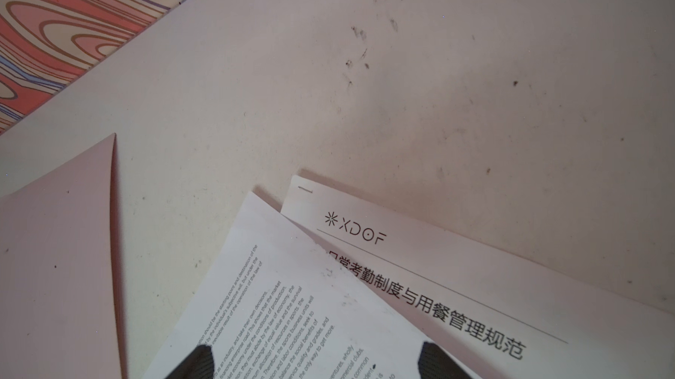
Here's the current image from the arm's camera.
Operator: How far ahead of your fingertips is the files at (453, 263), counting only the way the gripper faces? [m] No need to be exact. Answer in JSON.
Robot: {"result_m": 0.06}
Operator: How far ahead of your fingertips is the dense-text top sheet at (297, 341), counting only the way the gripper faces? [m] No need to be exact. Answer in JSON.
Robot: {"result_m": 0.06}
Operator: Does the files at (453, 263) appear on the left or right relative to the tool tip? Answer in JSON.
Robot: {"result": "right"}
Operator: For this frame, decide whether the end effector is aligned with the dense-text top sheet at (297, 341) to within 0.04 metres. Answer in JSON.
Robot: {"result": false}
